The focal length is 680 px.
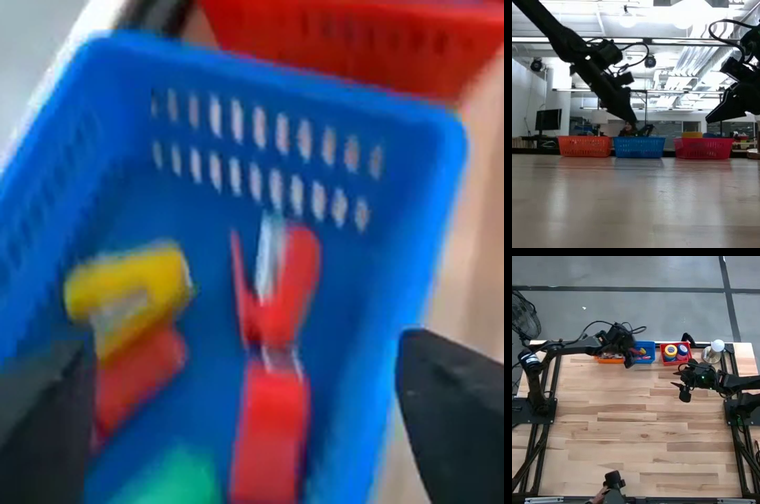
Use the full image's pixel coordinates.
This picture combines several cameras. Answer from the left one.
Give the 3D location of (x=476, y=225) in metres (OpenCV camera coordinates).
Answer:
(0.070, -0.008, 0.221)

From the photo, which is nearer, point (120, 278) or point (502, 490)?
point (502, 490)

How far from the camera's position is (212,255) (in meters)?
0.21

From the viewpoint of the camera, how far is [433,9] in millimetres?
198

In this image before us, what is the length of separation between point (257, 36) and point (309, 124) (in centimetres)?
4.9

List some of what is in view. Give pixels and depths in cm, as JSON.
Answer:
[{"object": "red stapler", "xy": [274, 374], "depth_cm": 18.0}, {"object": "blue bin", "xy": [396, 120], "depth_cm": 17.8}, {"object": "red bin", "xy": [356, 26], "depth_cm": 21.1}, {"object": "yellow stapler", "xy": [129, 291], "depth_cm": 19.3}]

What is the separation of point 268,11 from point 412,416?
0.478ft

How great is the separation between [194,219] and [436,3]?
0.10 m

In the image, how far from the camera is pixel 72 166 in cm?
19.6

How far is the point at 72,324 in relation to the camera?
0.20m

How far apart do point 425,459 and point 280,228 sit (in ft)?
0.36

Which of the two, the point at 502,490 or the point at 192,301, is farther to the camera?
the point at 192,301

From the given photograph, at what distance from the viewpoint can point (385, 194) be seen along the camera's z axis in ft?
0.64

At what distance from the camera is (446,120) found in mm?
173

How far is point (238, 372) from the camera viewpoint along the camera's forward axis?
199mm

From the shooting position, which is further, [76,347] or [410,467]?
[410,467]

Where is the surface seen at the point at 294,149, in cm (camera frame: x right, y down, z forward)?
(1.2, -2.9, 19.8)

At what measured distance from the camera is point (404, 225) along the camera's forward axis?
18.9 cm
